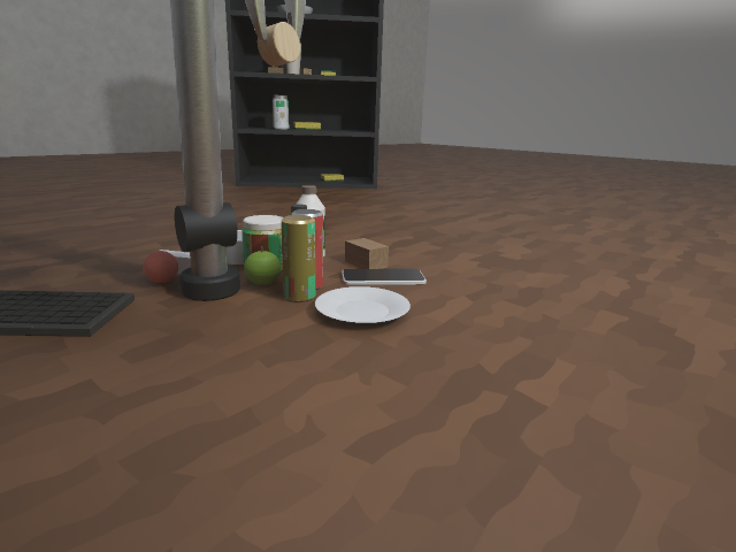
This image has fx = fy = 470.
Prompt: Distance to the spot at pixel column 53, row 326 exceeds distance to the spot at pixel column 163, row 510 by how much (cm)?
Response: Depth difference is 26 cm.

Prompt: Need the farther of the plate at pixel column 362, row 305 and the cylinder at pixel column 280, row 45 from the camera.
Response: Probably the plate.

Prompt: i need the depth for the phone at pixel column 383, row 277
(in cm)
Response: I'd say 86 cm.

